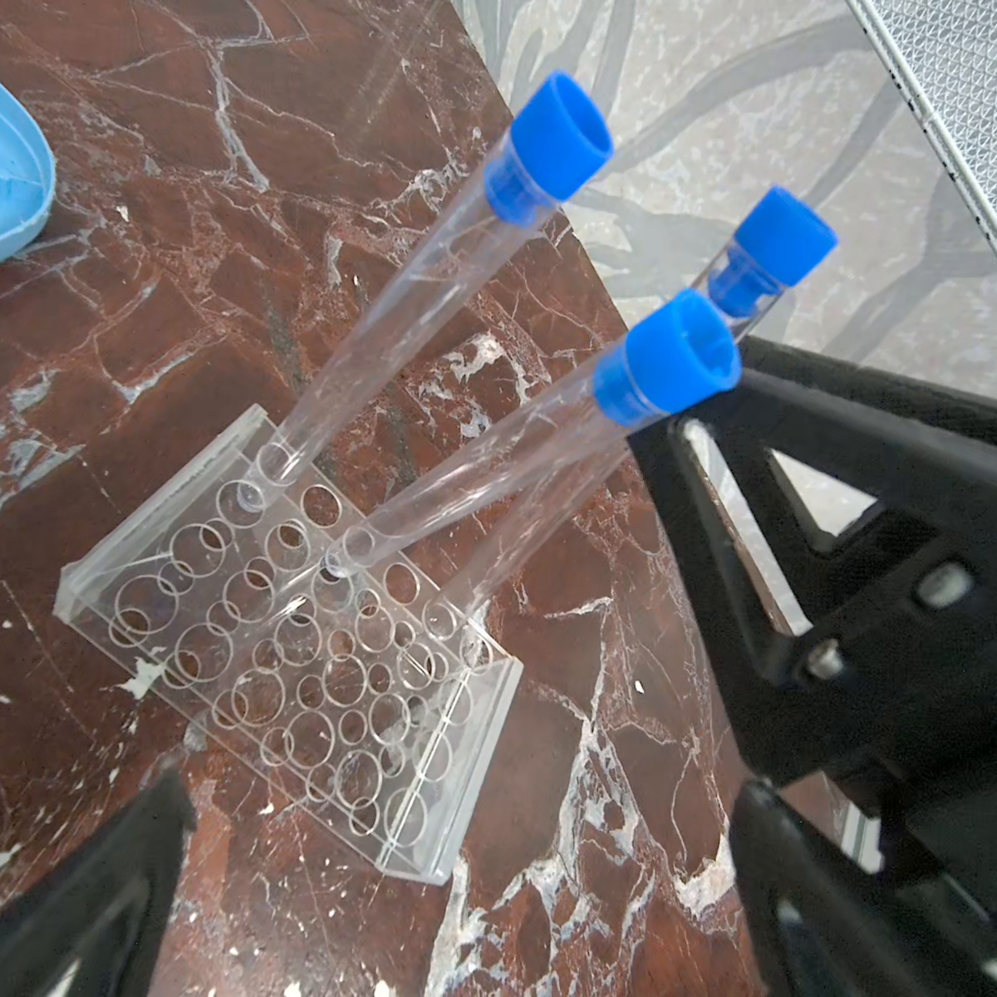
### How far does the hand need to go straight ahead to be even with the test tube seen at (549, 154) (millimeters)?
The along-axis distance from the fingertips to the test tube seen at (549, 154) works out to 44 millimeters.

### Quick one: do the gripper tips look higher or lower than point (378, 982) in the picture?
In the picture, the gripper tips appear higher than point (378, 982).

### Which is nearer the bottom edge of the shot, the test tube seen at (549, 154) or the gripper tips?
The gripper tips are closer to the bottom edge than the test tube seen at (549, 154).

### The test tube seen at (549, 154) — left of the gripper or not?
no

